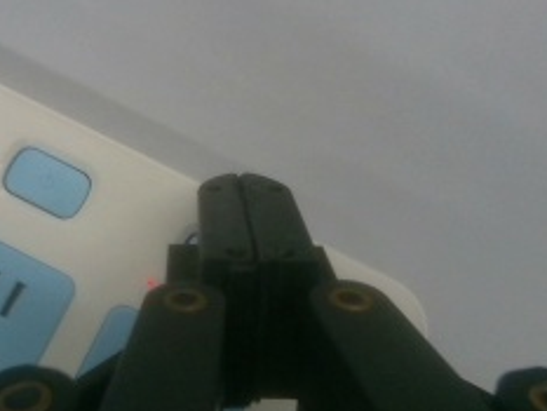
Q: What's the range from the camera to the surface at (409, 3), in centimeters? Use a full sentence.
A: Relative to the camera, the surface at (409, 3) sits at a depth of 17.7 centimeters.
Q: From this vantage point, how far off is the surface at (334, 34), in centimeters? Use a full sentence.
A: The surface at (334, 34) lies at roughly 16.7 centimeters from the camera.
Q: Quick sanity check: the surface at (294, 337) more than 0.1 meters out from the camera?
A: no
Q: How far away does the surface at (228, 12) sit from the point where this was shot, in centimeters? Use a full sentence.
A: The distance from the camera to the surface at (228, 12) is 15.9 centimeters.
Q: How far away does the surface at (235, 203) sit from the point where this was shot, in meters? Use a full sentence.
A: The surface at (235, 203) lies at roughly 0.096 meters from the camera.
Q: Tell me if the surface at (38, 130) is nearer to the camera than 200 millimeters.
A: yes
